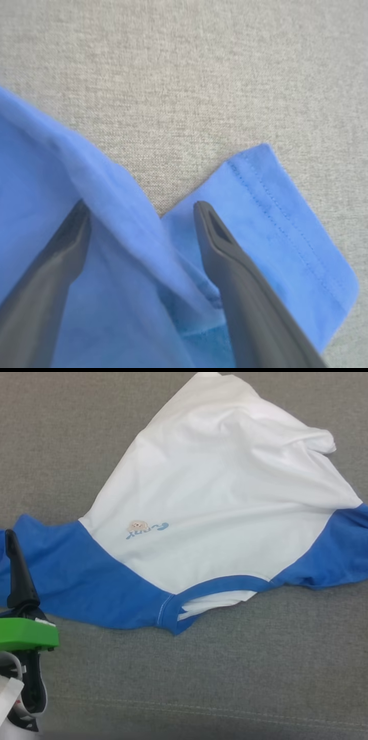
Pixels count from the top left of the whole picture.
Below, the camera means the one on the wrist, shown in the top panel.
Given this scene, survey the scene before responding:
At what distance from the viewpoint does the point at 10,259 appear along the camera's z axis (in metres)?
0.082

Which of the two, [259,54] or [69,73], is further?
[259,54]

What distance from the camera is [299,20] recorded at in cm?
17.4

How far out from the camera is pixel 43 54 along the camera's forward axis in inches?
4.02

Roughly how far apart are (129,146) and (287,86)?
10.1cm

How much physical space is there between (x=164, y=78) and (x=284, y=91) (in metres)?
0.072

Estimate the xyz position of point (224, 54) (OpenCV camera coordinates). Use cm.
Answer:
(2.1, -7.0, 14.2)

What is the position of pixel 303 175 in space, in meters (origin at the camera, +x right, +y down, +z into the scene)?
(0.063, -0.004, 0.151)

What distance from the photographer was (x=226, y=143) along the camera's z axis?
132 millimetres

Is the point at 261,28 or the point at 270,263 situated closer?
the point at 270,263

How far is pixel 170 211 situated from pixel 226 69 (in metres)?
0.083

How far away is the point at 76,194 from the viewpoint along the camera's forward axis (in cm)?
9.5

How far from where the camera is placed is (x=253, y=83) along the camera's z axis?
0.146 meters

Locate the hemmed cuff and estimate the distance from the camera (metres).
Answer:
(293, 229), 0.143 metres

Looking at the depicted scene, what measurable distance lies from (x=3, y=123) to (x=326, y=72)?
18.5 centimetres

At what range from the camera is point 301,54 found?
16.7cm

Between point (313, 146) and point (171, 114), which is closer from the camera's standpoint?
point (171, 114)

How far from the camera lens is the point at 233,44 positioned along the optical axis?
0.479 feet
